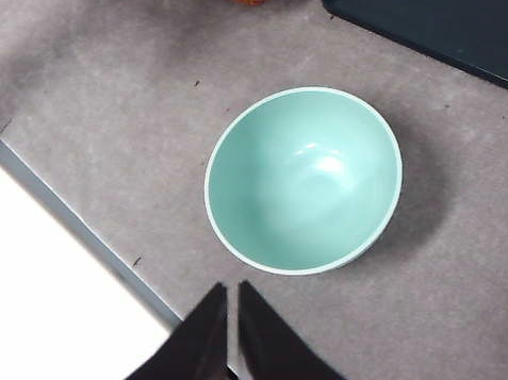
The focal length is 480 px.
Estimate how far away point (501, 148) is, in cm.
30.2
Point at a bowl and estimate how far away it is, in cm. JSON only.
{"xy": [304, 180], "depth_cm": 33.6}
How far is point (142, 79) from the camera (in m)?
0.436
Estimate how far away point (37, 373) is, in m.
0.367
